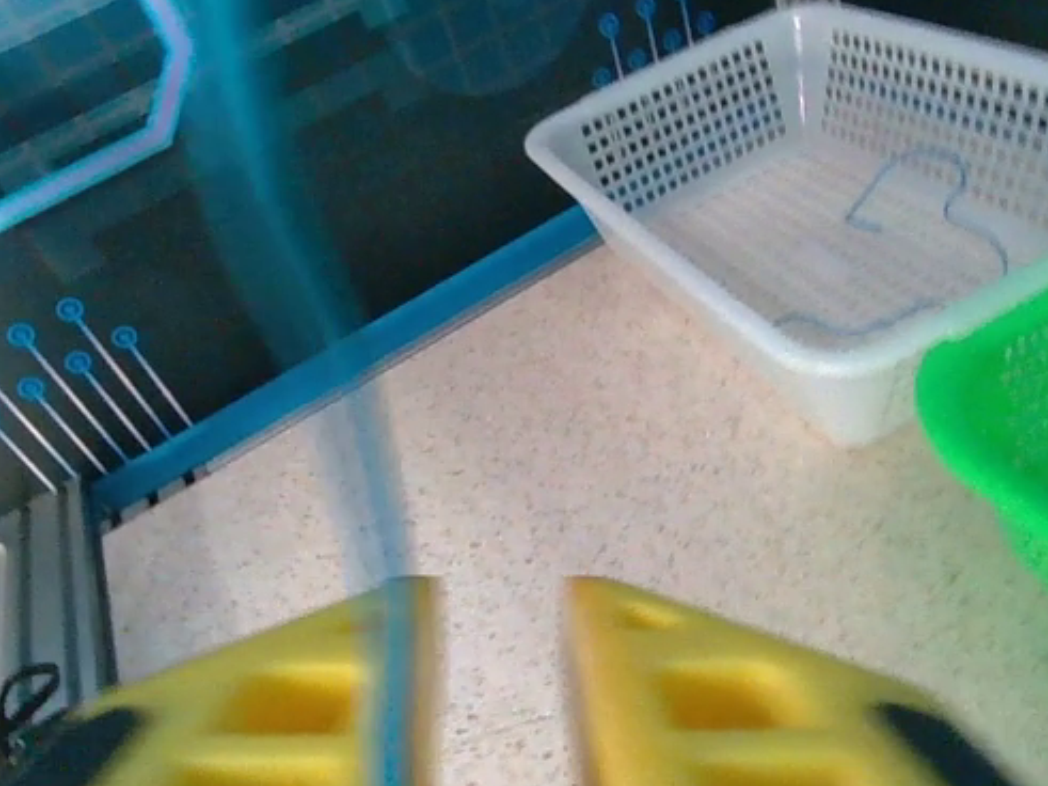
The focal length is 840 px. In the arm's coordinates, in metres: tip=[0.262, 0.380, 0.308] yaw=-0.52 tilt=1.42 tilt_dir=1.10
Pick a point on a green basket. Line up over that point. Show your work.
Green basket: pixel (1044, 406)
Going straight down, the gripper lands: below the picture
Offset right in the picture: about 0.190 m
Offset up in the picture: about 0.231 m
Picture right, in the arm's axes = (cos(yaw), sin(yaw)) = (cos(-0.52), sin(-0.52)) = (0.868, -0.497)
Picture up, in the arm's axes = (-sin(yaw), cos(yaw)) = (0.497, 0.868)
Move = offset right * picture right + offset up * picture up = 0.190 * (0.868, -0.497) + 0.231 * (0.497, 0.868) = (0.280, 0.106) m
Target = tip + move = (0.262, 0.380) + (0.280, 0.106) = (0.542, 0.486) m
Distance to move = sqrt(0.280^2 + 0.106^2) = 0.299 m
Lined up before the move (within 0.02 m)? 0.299 >= 0.02, so no
